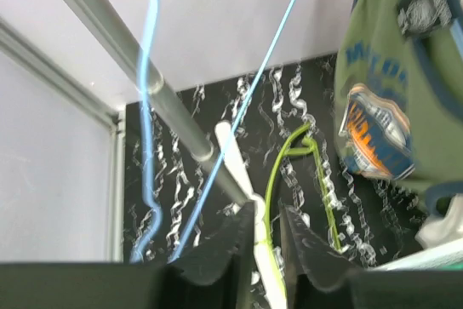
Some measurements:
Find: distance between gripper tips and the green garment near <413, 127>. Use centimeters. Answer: about 30.2 cm
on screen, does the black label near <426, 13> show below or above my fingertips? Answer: above
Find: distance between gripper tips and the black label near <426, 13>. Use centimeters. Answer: about 24.5 cm
